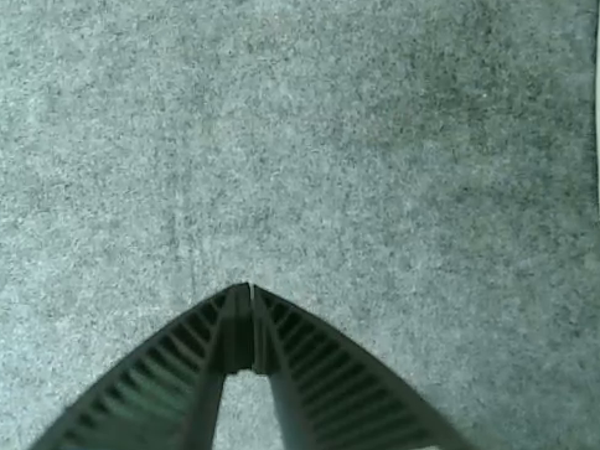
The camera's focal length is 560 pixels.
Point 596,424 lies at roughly 26.0 centimetres from the camera.
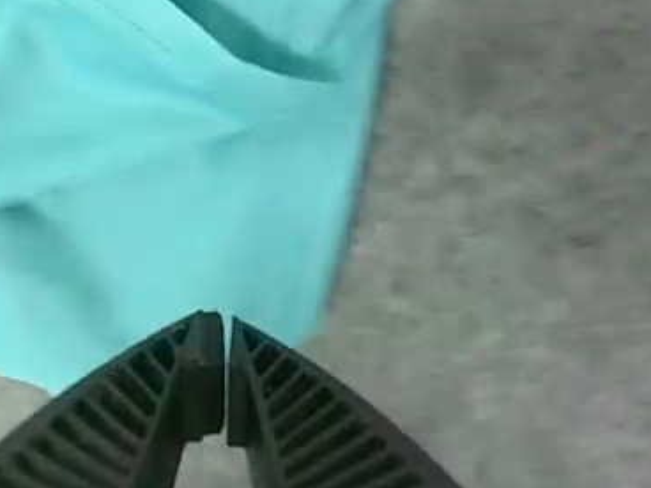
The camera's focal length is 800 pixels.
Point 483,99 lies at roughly 24.2 centimetres from the camera.
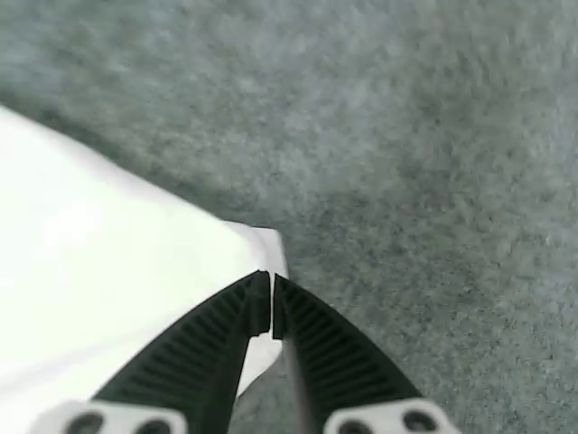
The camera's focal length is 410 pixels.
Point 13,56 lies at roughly 13.5 centimetres from the camera.
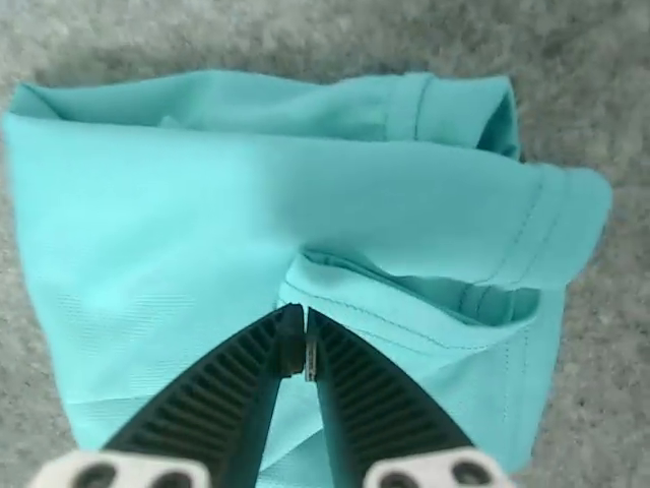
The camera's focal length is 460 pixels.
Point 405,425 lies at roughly 8.7 centimetres from the camera.
